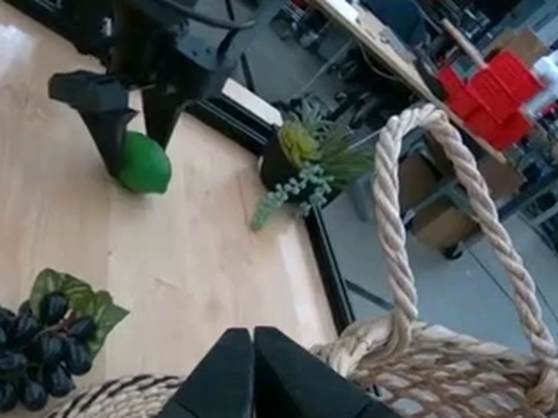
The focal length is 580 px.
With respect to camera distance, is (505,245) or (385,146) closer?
(385,146)

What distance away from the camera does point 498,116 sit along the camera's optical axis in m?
2.953

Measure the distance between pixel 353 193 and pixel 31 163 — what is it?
3086 mm

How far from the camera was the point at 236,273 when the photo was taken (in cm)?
58.5

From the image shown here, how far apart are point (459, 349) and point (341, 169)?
0.455 m

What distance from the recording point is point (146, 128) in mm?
560

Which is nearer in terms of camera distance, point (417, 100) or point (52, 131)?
point (52, 131)

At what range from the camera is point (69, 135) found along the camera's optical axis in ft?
1.724

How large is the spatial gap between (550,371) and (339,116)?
11.067 feet

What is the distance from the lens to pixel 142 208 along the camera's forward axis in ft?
1.768

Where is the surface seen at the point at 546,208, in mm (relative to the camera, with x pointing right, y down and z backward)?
(2483, 7, -5810)

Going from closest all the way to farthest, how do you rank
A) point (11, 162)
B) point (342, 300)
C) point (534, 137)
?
point (11, 162) → point (342, 300) → point (534, 137)

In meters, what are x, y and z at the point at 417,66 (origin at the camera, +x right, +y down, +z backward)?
(0.661, -0.694, -2.993)

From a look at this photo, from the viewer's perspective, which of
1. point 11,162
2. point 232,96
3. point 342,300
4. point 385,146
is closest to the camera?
point 385,146

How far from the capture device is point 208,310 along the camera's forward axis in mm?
512

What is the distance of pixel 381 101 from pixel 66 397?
11.505ft

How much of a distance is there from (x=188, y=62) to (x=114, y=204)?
0.143m

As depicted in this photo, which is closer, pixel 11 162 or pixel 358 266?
pixel 11 162

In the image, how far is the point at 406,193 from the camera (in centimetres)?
366.5

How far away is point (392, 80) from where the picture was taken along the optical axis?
11.387ft

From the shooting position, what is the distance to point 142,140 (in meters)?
0.526

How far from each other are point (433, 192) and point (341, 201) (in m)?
0.583

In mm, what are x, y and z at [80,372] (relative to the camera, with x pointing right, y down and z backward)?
(-121, 100, -331)
